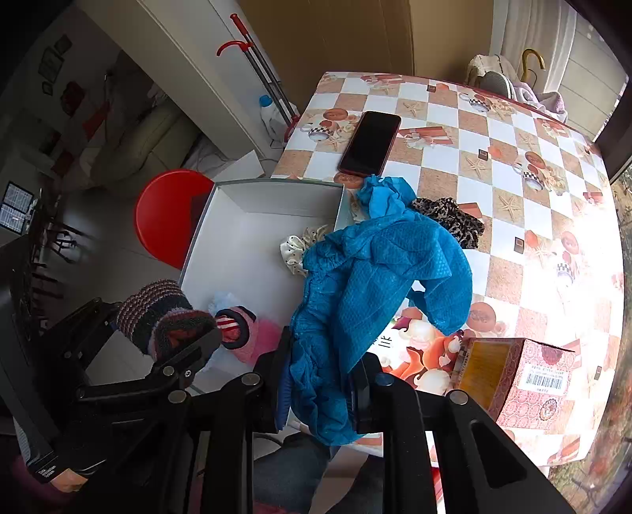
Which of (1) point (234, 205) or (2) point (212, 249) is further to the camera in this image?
(1) point (234, 205)

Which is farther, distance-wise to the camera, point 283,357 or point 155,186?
point 155,186

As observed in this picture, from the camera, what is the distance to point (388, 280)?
9.0 centimetres

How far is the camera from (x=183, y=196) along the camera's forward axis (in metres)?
0.683

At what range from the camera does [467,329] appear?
0.284 meters

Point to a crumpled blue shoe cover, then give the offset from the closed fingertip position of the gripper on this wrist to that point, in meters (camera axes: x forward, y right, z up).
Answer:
(375,277), offset (-0.037, 0.021, 0.034)

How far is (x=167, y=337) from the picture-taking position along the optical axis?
116 millimetres

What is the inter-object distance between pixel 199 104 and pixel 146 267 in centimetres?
101.3

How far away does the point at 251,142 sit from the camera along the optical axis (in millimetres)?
1063

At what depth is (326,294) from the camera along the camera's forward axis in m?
0.101

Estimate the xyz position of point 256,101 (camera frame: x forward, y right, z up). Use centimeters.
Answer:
(96.9, -30.7, 83.5)

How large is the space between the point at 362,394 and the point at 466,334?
0.931 feet

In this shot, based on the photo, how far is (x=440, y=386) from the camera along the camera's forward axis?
0.222 metres

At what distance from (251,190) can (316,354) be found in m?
0.306

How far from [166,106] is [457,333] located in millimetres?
1470

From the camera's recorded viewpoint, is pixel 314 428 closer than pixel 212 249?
Yes

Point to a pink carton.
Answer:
[521, 380]

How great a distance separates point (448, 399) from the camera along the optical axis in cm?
6.6

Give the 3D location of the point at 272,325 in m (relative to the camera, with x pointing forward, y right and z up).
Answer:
(0.342, -0.067, -0.080)
